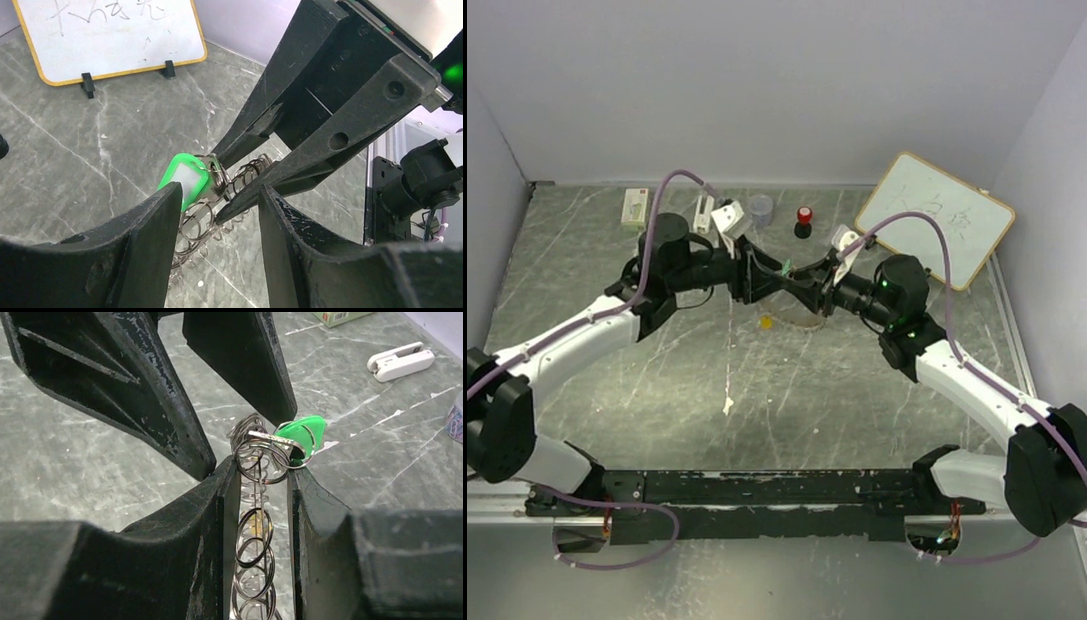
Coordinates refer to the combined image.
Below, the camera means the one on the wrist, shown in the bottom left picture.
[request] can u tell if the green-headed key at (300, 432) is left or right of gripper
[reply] right
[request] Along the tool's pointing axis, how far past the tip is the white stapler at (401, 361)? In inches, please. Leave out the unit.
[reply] 12.4
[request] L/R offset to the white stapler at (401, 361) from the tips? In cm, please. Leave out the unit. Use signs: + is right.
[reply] +18.8
